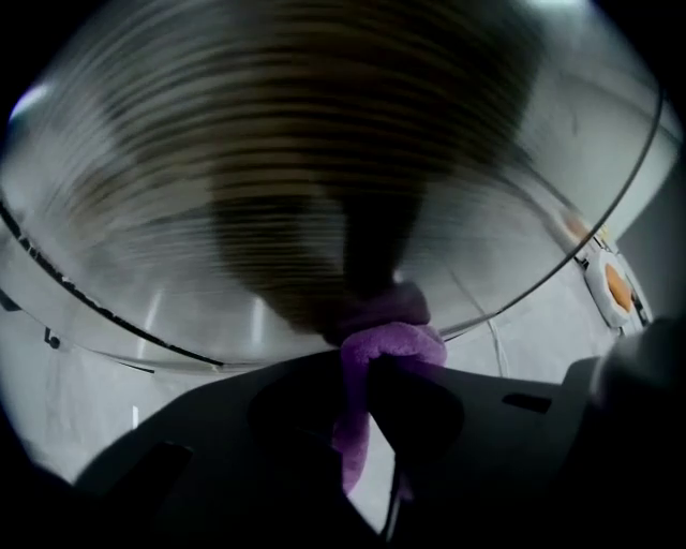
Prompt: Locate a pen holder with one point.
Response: not visible

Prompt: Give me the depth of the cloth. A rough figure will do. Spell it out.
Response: nine centimetres

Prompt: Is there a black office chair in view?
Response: no

